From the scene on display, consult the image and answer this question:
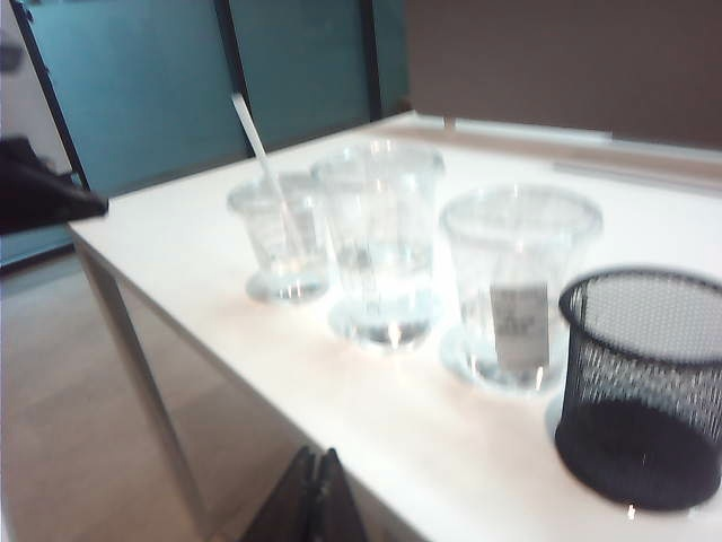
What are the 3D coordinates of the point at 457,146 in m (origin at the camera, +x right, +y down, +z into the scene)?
(0.164, -0.224, 0.935)

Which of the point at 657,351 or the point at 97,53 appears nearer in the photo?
the point at 657,351

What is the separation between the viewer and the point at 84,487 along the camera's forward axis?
1.320 m

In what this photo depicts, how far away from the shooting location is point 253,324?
462 mm

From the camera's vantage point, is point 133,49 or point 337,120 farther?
point 337,120

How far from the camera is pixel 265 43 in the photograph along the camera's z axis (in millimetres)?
3055

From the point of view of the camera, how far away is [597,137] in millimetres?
867

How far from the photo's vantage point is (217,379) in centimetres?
161.6

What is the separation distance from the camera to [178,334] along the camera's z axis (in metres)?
0.490

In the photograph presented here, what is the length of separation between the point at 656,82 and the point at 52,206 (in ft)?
2.519

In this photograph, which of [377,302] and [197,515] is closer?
[377,302]

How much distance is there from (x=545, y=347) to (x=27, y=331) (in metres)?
2.333

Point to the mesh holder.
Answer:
[642, 384]

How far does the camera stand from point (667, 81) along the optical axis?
0.722 meters

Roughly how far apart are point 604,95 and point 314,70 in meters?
2.802

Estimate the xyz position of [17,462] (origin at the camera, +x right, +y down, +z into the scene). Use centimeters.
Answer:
(-97.7, 53.9, 143.1)

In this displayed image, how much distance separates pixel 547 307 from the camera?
0.996 ft

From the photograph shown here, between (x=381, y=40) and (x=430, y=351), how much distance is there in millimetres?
3562
